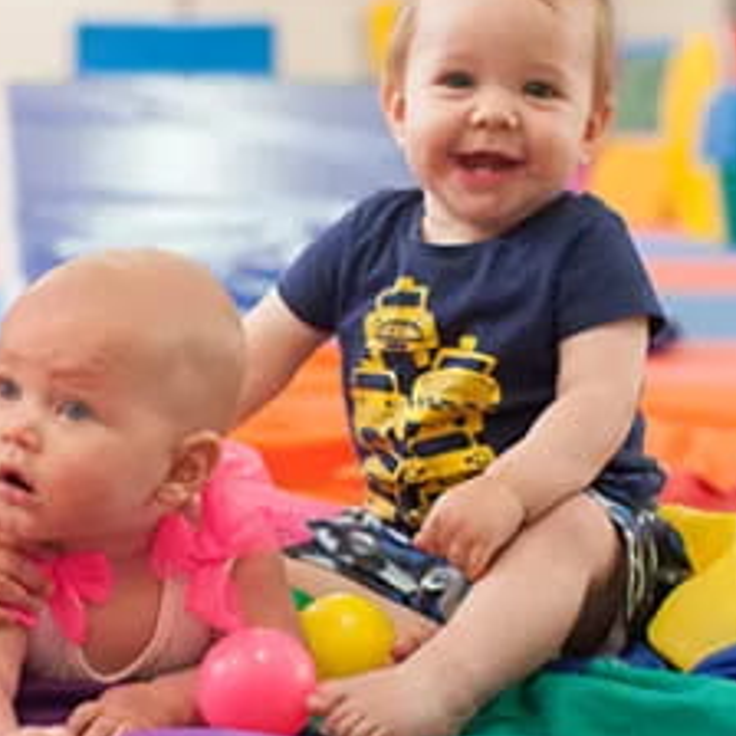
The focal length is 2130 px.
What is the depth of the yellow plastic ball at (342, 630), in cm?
162.1
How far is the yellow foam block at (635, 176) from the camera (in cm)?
716.4
